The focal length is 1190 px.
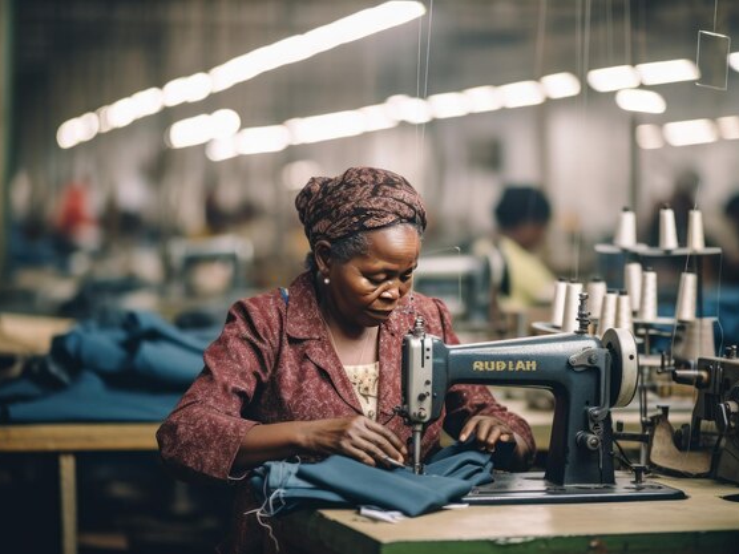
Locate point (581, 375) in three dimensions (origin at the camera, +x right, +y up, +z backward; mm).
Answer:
(409, -190, -2297)

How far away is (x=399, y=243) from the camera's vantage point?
92.4 inches

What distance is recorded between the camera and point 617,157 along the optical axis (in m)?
10.4

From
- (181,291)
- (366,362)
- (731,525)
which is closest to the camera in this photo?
(731,525)

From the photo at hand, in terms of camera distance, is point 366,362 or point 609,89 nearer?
point 366,362

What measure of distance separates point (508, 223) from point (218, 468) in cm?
377

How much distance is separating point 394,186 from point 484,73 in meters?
8.16

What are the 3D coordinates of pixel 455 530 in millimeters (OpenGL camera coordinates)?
(135, -400, -1876)

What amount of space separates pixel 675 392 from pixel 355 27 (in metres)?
6.97

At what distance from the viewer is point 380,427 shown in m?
2.14

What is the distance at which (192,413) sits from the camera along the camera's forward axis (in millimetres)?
2261

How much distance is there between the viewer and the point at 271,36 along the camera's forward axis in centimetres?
979

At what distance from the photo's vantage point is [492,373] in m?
2.30

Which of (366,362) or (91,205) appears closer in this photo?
(366,362)

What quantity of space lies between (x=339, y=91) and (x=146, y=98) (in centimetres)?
161

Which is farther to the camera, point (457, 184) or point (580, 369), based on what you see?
point (457, 184)

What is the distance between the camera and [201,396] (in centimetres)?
230

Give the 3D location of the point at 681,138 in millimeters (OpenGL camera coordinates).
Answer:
(2367, 1050, -9024)

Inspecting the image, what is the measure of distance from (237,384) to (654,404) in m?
1.32

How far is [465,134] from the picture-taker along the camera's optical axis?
1034 cm

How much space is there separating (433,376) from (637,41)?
2685mm

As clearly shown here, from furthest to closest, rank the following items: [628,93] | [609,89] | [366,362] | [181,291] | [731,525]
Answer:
[181,291] > [609,89] > [628,93] > [366,362] > [731,525]

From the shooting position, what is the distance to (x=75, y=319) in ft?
19.8
